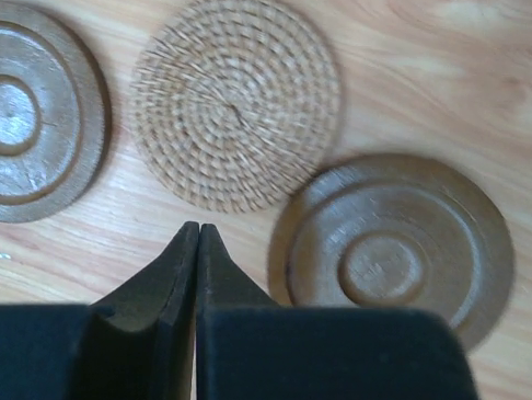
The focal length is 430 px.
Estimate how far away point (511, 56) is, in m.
0.179
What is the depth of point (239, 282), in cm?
9.2
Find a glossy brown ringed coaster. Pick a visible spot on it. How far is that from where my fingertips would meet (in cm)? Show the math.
Where the fingertips would meet: pixel (199, 234), depth ≈ 14.9 cm
Glossy brown ringed coaster: pixel (390, 229), depth ≈ 19.6 cm
Ahead = object depth - fingertip depth = 19.6 - 14.9 = 4.7 cm
Right of the fingertips ≈ 8.6 cm
Down from the fingertips ≈ 0.4 cm
Straight-line distance = √(ahead² + right² + down²) = √(4.7² + 8.6² + 0.4²) = 9.8 cm
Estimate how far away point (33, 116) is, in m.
0.211
